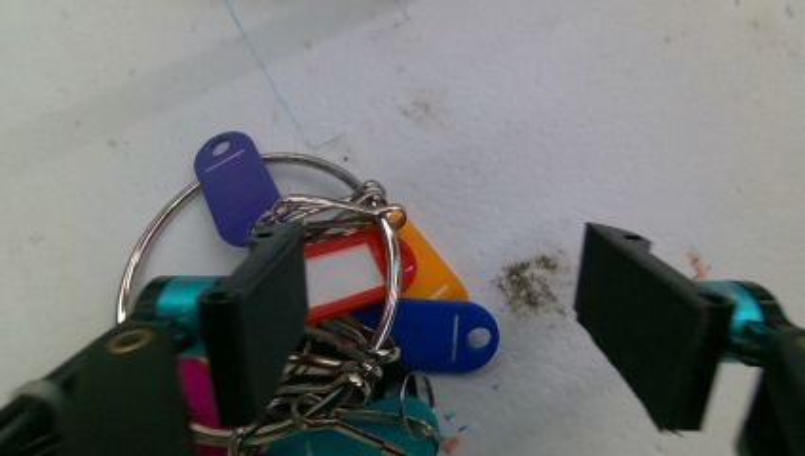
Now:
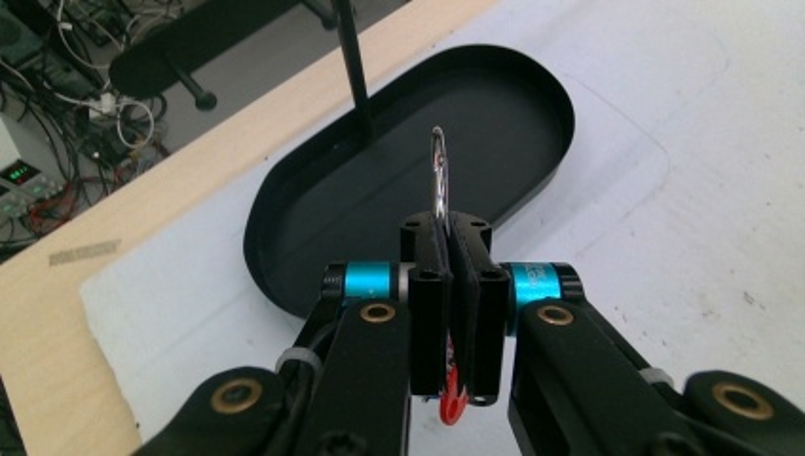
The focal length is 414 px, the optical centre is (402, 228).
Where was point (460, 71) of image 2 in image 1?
out of view
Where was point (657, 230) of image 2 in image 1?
out of view
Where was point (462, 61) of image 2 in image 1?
out of view
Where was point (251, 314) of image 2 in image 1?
out of view
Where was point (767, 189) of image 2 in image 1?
out of view
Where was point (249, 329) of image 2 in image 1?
out of view
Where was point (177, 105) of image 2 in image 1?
out of view
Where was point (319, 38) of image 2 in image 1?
out of view
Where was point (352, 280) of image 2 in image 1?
on the gripper
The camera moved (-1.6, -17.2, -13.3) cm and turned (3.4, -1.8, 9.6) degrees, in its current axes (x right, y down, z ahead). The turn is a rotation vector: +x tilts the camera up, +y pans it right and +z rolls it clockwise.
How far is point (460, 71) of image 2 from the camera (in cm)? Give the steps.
Same point in image 1: out of view, so can't triangulate
Depth by eye ≈ 39.3 cm
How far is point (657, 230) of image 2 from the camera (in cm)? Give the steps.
Same point in image 1: out of view, so can't triangulate
Depth by eye ≈ 32.5 cm
